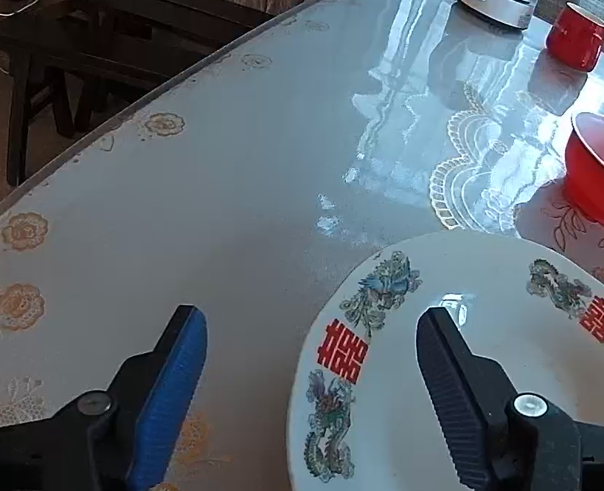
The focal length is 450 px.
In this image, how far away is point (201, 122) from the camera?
11.57 inches

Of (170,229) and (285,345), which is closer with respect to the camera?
(285,345)

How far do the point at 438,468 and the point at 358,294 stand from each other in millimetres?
82

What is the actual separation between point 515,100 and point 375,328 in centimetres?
36.5

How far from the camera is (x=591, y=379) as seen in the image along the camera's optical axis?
19.2 centimetres

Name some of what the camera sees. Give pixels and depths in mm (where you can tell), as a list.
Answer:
- red mug [576,37]: 529 mm
- glass-topped table [240,136]

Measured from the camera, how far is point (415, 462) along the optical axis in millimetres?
166

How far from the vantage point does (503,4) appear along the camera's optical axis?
1.867ft

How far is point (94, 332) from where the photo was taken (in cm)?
18.5

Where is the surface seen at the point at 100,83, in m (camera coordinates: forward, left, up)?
(1.347, 0.684, 0.527)

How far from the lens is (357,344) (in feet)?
0.568

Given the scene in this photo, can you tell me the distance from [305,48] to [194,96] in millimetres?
143

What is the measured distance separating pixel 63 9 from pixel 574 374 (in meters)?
1.650

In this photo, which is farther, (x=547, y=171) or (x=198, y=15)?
(x=198, y=15)

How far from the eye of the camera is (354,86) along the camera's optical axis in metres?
0.368

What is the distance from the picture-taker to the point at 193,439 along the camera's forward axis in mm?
166

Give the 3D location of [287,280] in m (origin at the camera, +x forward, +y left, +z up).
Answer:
(0.225, 0.007, -0.017)

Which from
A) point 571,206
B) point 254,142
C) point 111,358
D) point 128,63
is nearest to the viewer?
point 111,358
